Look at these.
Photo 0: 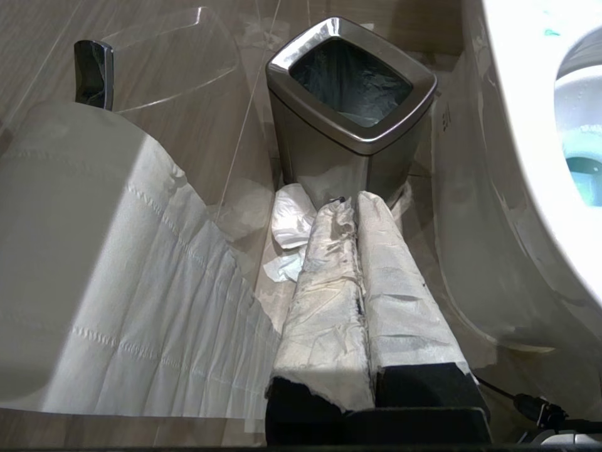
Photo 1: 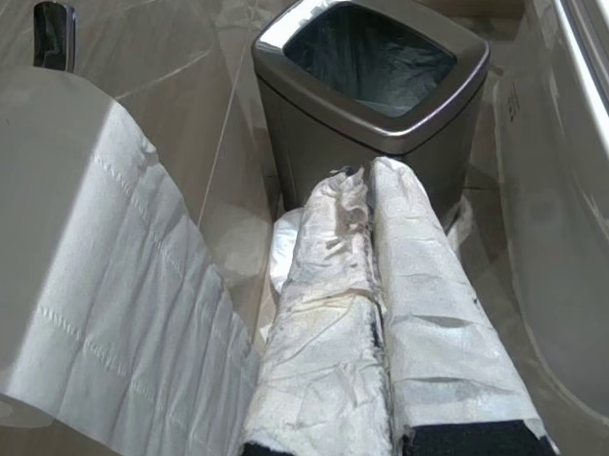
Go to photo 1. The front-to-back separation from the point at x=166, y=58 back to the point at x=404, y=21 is 220 millimetres.
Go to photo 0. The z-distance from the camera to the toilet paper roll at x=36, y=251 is 129 millimetres.
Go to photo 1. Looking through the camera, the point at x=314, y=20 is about 714 millimetres away.
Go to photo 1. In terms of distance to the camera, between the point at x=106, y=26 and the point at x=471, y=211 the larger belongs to the point at x=471, y=211.
